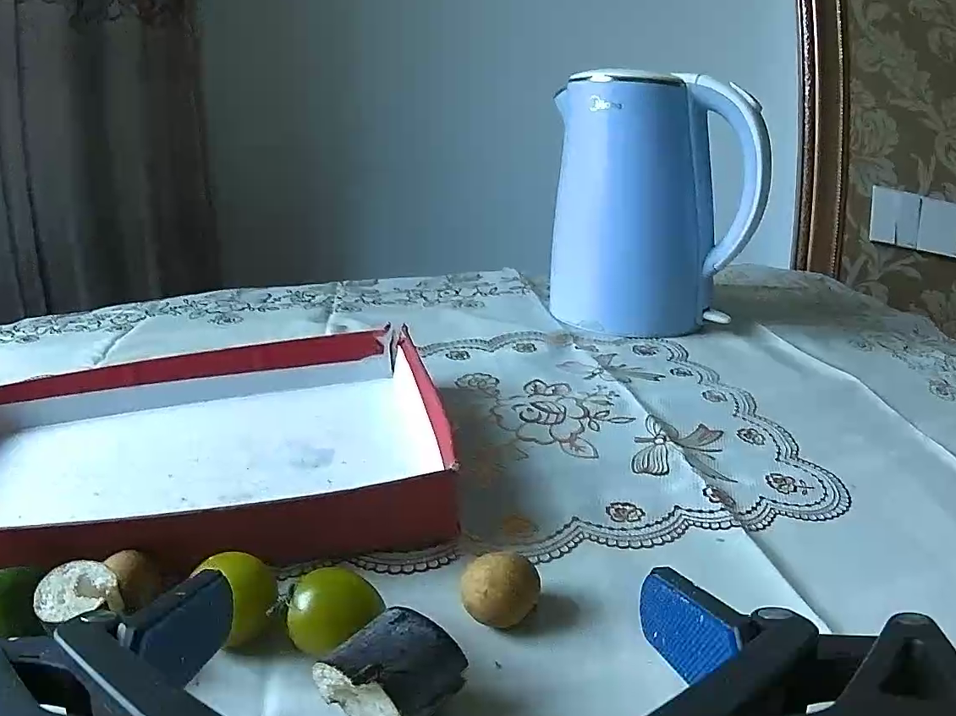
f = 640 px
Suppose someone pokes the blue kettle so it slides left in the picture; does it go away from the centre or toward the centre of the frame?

Toward the centre

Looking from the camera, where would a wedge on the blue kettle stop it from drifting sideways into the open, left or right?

Left

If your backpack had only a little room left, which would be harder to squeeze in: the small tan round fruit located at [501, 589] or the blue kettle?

The blue kettle

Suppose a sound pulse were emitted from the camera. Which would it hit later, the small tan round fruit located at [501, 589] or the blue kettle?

The blue kettle

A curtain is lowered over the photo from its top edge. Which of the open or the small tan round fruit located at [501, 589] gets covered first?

The open

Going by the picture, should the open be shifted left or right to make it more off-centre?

Left

